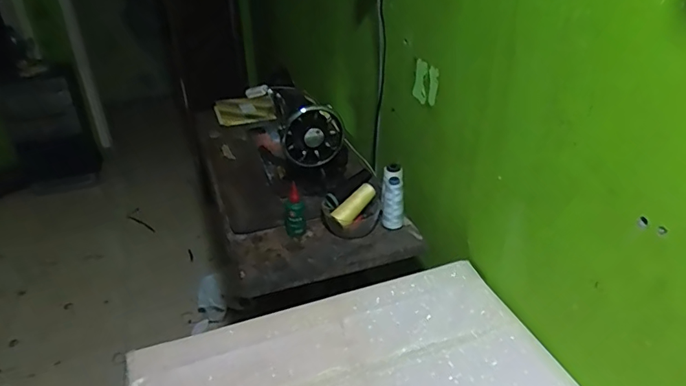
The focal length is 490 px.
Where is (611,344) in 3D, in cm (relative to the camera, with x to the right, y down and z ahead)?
(34.1, 19.2, 62.1)

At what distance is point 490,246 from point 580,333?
9.34 inches

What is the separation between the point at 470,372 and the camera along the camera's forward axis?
73.1cm

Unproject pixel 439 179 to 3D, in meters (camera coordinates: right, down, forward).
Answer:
(0.198, -0.028, 0.998)

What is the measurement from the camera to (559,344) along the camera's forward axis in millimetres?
741

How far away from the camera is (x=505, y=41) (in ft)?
2.253

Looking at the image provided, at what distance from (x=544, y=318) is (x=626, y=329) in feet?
0.595

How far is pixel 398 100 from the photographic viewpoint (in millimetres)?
1106

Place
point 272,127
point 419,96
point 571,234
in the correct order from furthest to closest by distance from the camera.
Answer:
point 272,127 → point 419,96 → point 571,234

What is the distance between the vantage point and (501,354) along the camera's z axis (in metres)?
0.757

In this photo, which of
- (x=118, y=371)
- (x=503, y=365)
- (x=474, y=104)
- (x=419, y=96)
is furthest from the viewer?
(x=118, y=371)

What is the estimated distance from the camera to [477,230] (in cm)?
91.0

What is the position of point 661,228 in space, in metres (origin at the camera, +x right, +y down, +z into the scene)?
(0.345, 0.039, 0.530)

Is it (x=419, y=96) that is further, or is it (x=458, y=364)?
(x=419, y=96)

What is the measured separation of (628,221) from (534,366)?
28.5 cm

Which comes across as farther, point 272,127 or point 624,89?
point 272,127

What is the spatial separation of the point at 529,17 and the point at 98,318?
175.6 cm

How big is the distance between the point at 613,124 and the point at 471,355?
0.401 m

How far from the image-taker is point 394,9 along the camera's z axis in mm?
988

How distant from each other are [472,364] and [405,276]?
0.653 ft

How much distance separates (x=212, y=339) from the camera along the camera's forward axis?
77.5 centimetres

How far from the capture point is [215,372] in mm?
731

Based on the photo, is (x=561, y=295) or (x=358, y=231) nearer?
(x=561, y=295)
